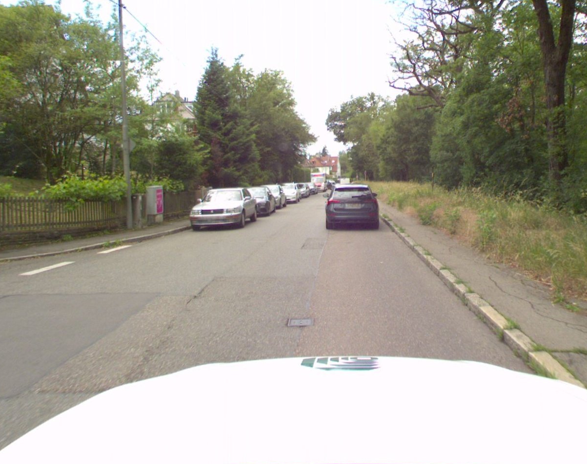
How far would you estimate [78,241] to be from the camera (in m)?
13.0

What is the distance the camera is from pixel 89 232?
1398 centimetres

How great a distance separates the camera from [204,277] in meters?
7.98

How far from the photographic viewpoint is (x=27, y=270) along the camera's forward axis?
937 centimetres

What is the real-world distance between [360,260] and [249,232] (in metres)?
6.34

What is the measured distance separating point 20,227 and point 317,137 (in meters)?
43.1

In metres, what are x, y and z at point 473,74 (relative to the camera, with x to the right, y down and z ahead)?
(9.41, -8.08, 23.27)

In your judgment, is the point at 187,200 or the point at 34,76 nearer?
the point at 34,76

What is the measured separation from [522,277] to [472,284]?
97 cm

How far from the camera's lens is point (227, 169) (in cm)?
2952

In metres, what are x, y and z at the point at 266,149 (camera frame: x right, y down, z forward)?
(-2.36, -7.70, 44.08)

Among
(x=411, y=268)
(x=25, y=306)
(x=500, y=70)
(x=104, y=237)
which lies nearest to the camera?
(x=25, y=306)

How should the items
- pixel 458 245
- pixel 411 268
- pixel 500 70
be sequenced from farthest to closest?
pixel 500 70 → pixel 458 245 → pixel 411 268

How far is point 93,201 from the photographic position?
46.4 ft

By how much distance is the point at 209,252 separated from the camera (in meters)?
10.8

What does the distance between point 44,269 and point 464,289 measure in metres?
7.57

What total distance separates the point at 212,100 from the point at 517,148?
19.3 meters

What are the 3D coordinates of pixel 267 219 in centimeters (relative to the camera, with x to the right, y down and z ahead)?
(-104, -56, 2054)

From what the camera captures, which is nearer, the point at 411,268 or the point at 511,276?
the point at 511,276

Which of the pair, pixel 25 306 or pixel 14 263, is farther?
pixel 14 263

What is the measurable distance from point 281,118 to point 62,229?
1369 inches

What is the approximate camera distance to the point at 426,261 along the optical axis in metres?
8.63

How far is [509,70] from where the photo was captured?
1956cm
